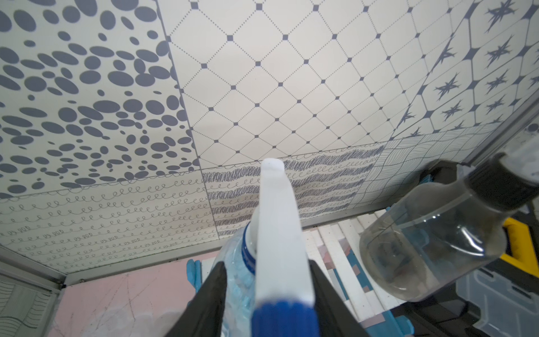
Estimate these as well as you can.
Does the photo show a smoky grey bottle? True or false?
True.
